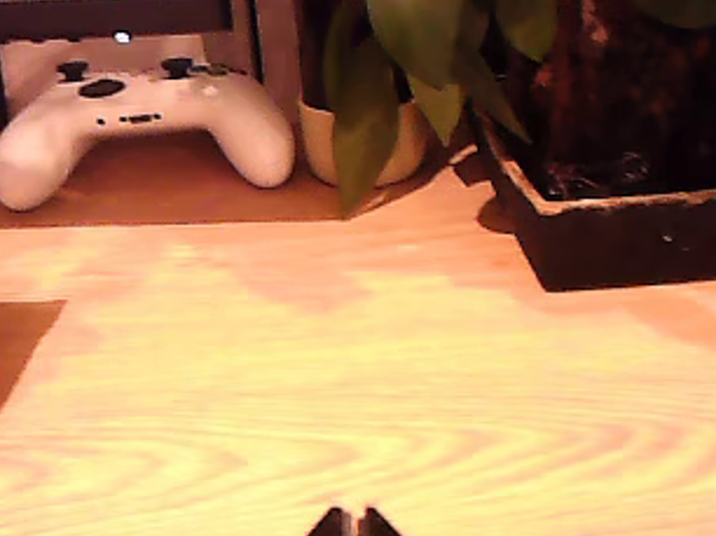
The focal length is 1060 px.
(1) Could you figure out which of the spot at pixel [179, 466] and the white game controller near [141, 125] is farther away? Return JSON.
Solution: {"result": "white game controller near [141, 125]"}
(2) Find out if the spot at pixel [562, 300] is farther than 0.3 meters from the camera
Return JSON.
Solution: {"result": true}
